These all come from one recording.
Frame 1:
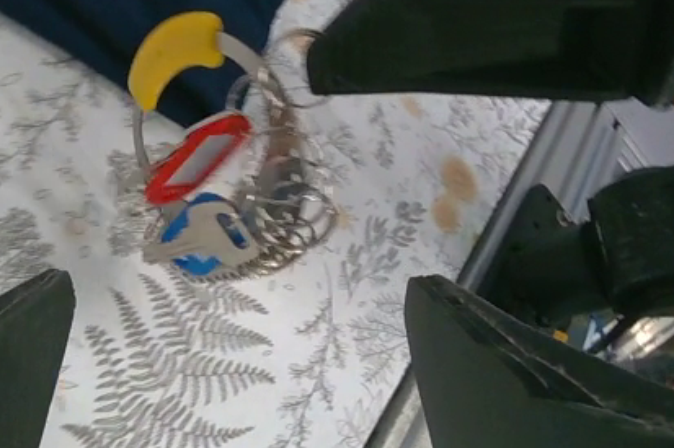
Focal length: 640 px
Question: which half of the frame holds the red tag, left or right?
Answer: left

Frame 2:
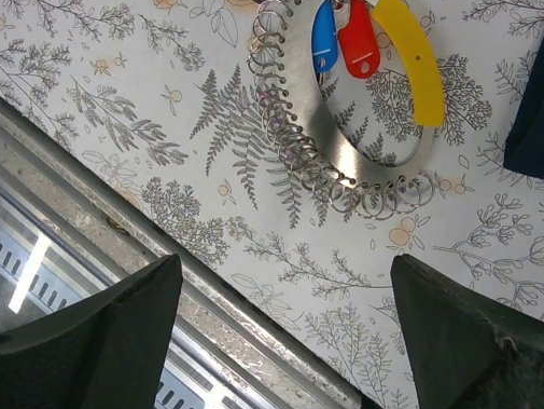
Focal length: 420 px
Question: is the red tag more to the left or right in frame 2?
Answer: right

